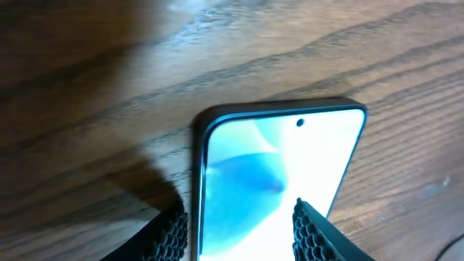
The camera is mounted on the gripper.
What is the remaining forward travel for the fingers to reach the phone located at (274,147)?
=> 0.3 inches
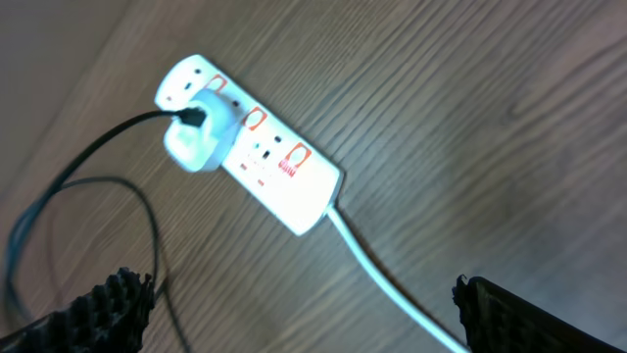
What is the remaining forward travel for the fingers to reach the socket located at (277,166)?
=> 7.3 inches
